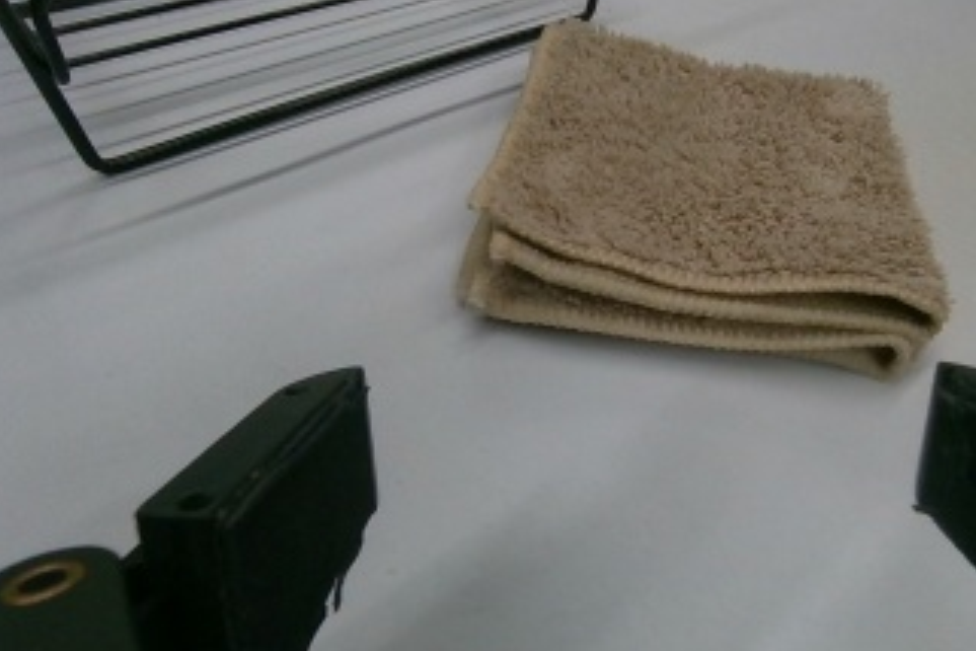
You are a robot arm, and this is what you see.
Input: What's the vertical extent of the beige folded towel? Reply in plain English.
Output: As it sits, the beige folded towel is 2 cm tall.
